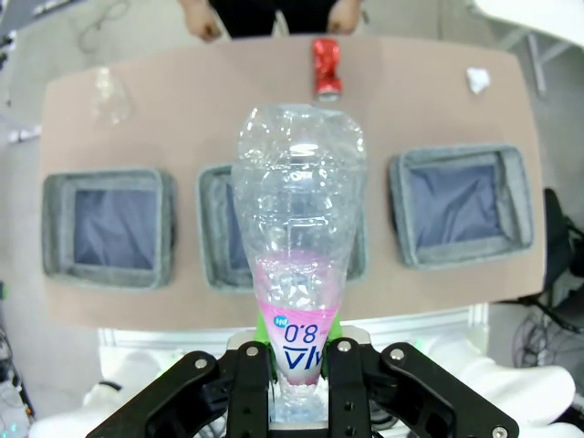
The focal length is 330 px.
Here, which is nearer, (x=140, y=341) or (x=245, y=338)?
(x=245, y=338)

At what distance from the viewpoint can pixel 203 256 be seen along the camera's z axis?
0.56 m

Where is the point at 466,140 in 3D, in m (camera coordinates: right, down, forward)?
(0.383, -0.189, 0.637)

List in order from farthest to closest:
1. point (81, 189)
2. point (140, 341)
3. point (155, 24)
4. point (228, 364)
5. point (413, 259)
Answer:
point (155, 24) → point (140, 341) → point (81, 189) → point (413, 259) → point (228, 364)

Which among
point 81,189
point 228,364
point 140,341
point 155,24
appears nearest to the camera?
point 228,364

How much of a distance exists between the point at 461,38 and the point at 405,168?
59.19 inches

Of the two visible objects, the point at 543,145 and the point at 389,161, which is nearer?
the point at 389,161

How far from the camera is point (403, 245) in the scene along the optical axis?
1.948 ft

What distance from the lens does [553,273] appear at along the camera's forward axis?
3.690 feet

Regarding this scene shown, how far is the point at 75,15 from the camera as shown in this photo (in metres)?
1.51

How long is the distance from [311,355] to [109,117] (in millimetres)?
723

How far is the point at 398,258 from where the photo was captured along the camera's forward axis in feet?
2.09

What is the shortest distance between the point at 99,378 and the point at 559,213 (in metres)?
2.47

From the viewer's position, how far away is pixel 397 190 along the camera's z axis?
0.59m

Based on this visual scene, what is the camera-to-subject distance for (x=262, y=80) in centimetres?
63.6

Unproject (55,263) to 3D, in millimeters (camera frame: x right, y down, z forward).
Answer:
(-503, 77, 591)

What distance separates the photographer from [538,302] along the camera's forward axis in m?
1.02

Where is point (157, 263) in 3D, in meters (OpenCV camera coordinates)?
(-0.231, 0.062, 0.552)

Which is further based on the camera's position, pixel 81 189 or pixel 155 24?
pixel 155 24

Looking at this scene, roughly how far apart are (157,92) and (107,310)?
482mm

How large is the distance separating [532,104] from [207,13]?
1.86m

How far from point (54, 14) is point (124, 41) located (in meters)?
0.81

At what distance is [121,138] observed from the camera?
635 mm
